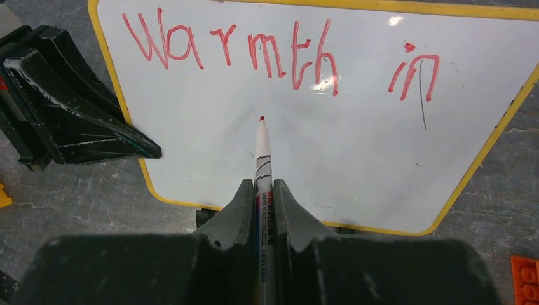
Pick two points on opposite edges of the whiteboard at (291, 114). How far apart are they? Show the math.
Real size ≈ 29.7 cm
Opposite edges: (123, 110), (508, 121)
Size in pixels = √((508 − 123)² + (121 − 110)²) = 385 px
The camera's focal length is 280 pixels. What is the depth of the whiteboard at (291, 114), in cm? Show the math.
Distance from the camera = focal length × real size / size in pixels = 280 × 29.7 / 385 = 21.6 cm
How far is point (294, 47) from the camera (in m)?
0.18
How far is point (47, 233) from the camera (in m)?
0.33
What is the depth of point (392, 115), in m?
0.20
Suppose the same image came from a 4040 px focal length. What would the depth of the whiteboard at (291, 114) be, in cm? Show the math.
Distance from the camera = focal length × real size / size in pixels = 4040 × 29.7 / 385 = 311.7 cm
